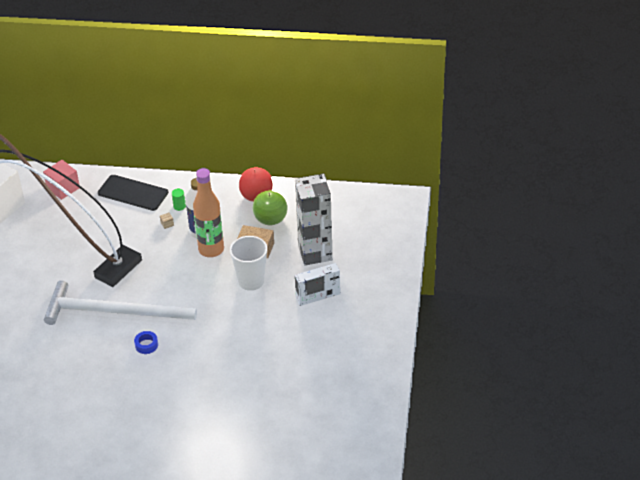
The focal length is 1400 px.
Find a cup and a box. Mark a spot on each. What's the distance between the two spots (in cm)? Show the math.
Cup: at (249, 261), depth ≈ 303.7 cm
Box: at (314, 219), depth ≈ 307.3 cm
Offset across the image ≈ 16.8 cm
Depth offset = 307.3 − 303.7 = 3.6 cm
Straight-line distance = √(offset across the image² + depth offset²) = √(16.8² + 3.6²) = 17.2 cm
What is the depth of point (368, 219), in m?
3.270
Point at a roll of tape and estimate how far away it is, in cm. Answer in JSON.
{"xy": [143, 337], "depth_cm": 301.2}
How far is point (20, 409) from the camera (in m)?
2.892
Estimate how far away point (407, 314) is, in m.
3.053
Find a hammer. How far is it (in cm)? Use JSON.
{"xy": [110, 307], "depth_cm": 306.1}
